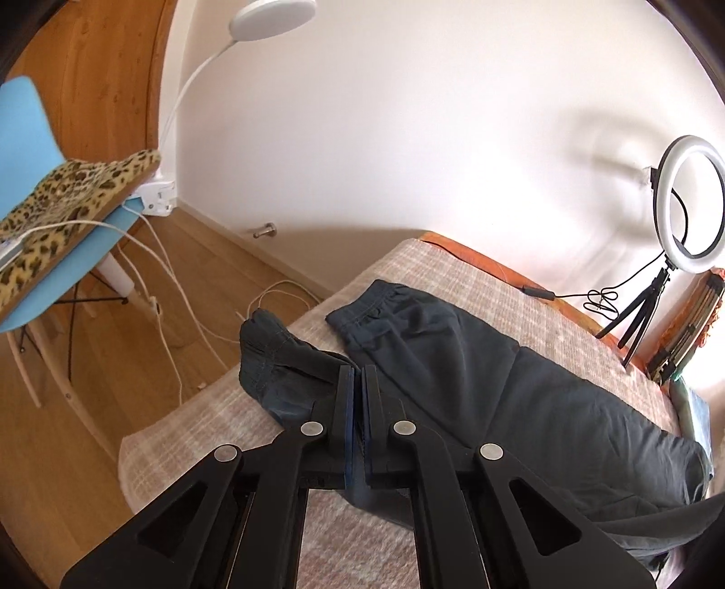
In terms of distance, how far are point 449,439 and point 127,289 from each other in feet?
1.985

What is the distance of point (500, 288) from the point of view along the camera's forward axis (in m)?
0.422

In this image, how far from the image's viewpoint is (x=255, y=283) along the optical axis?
861 mm

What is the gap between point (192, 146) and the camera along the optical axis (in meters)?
0.890

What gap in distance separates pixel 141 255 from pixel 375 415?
1.164m

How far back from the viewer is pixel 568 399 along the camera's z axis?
0.249 meters

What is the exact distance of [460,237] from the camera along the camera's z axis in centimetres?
55.1

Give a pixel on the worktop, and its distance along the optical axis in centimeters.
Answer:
(462, 277), 42.4 centimeters

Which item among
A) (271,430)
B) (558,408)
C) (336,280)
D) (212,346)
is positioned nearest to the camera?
(271,430)

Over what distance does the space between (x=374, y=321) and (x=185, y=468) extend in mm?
221

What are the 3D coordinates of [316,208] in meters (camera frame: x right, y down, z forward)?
(-0.117, -0.255, 0.721)

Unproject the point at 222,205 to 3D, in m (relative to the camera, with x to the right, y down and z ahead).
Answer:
(-0.538, -0.380, 0.951)

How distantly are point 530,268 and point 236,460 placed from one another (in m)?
0.586

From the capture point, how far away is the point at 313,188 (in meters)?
0.696

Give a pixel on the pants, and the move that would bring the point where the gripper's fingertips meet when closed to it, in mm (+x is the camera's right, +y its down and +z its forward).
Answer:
(535, 408), offset (187, 78, 107)

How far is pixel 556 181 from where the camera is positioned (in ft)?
1.265

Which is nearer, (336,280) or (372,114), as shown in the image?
(372,114)

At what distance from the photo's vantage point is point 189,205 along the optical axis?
109.1 cm

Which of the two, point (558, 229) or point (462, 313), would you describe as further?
point (558, 229)
